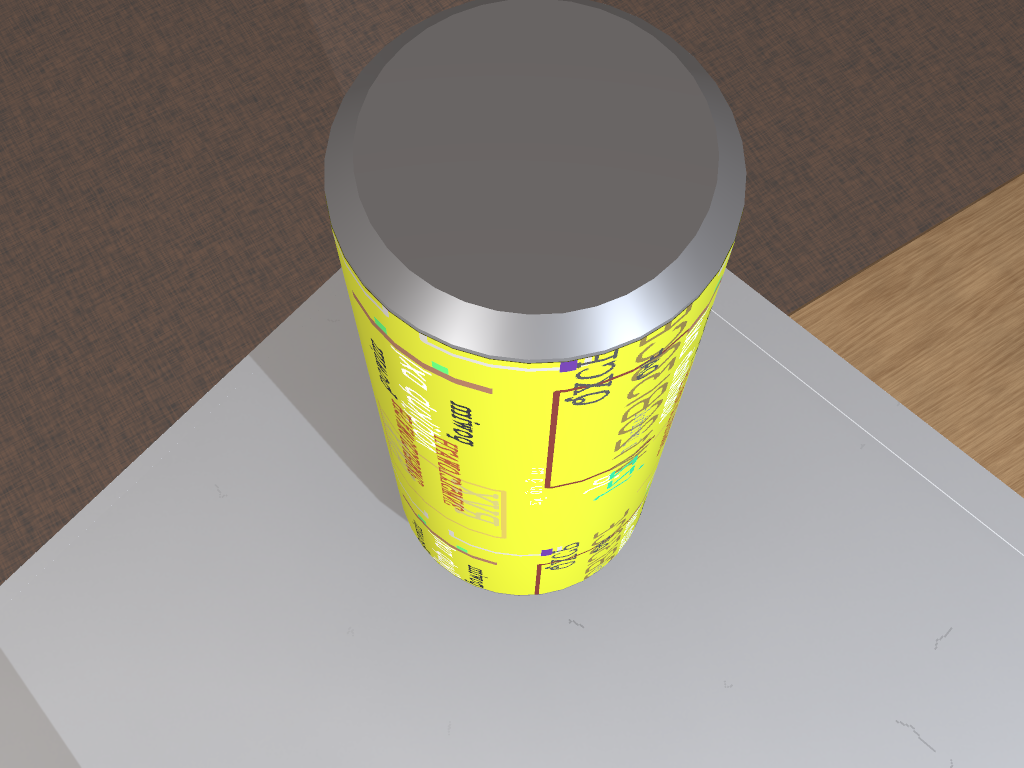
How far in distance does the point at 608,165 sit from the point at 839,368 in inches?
5.91

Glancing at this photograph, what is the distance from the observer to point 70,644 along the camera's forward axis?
0.272 meters

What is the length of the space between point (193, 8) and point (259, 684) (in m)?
1.583

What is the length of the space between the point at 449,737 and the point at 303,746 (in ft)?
0.097

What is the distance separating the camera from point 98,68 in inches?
65.84

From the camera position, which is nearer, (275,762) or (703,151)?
(703,151)

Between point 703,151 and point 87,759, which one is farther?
point 87,759

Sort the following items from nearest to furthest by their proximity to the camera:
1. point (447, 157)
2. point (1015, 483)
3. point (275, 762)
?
point (447, 157) < point (275, 762) < point (1015, 483)

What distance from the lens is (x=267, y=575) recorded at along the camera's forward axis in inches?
10.91

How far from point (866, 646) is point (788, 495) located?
0.035 meters

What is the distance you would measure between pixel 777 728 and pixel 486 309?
0.489ft

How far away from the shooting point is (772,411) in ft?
0.956

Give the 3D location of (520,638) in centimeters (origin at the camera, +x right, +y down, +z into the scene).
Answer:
(0.2, 5.3, 27.2)

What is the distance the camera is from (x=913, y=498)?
28.4 cm

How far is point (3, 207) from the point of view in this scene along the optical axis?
1.597 meters

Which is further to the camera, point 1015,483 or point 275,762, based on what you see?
point 1015,483

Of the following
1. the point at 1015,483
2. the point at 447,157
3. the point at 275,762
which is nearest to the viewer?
the point at 447,157

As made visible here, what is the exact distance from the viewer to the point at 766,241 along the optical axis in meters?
1.584

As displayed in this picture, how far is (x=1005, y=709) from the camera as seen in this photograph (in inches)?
10.53

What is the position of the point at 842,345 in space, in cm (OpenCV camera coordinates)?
(20.5, -2.4, 81.1)

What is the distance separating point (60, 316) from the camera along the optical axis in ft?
5.062

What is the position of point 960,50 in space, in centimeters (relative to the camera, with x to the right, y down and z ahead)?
(57.8, -43.0, 168.9)

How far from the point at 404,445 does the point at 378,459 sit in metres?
0.077
